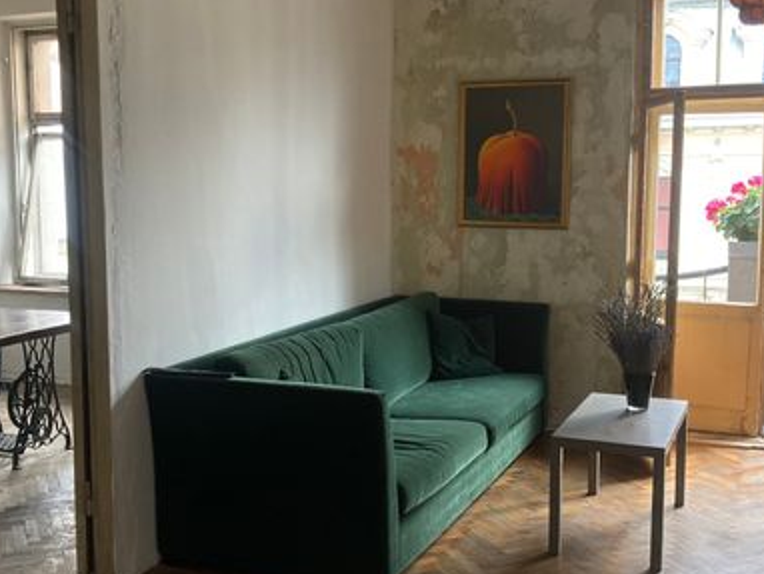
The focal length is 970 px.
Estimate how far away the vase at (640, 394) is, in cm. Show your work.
Endpoints: (638, 371), (638, 411)
Actual size ~ 17.6 cm
Size in pixels = 411 - 371 = 40 px
Depth = focal length * actual size / size in pixels = 970 * 17.6 / 40 = 426.8 cm
